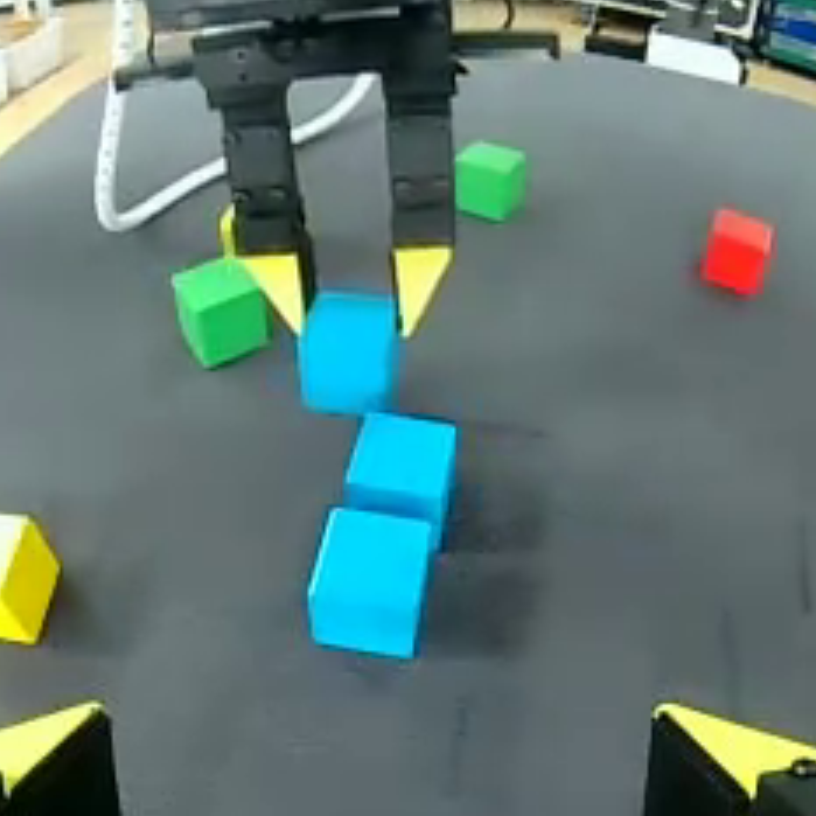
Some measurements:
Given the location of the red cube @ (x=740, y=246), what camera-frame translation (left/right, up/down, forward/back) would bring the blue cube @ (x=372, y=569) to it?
Right 6.8 in, then up 5.3 in, then forward 5.1 in

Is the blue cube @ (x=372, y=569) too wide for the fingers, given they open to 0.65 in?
Yes

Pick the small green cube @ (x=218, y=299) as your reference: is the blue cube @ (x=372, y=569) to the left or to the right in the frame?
Right

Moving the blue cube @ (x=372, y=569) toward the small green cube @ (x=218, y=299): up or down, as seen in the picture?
Up

